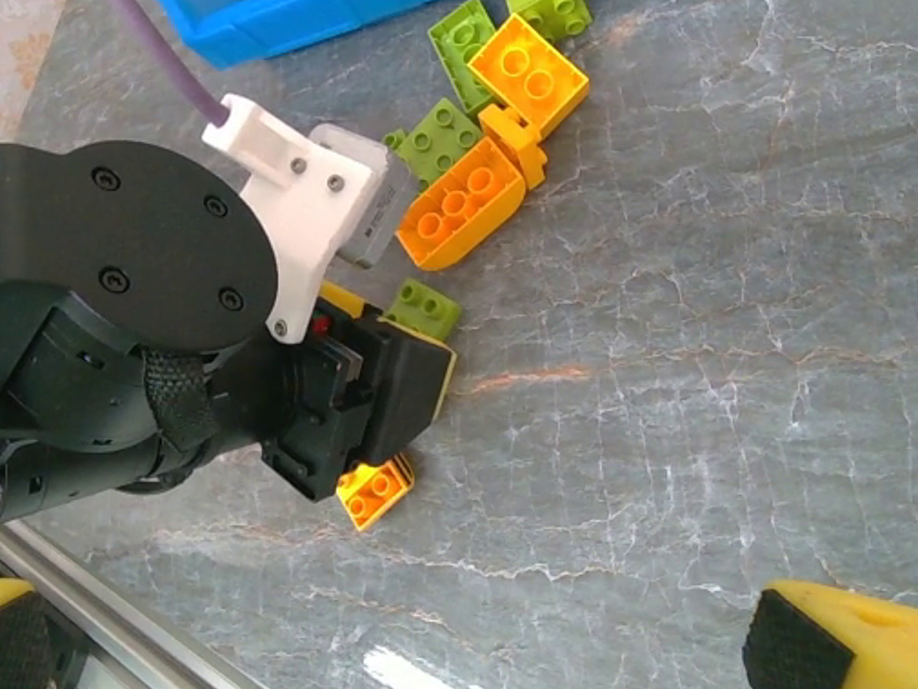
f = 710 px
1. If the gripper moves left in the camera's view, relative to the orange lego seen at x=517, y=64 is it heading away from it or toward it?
Away from it
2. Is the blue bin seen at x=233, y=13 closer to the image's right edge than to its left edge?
No
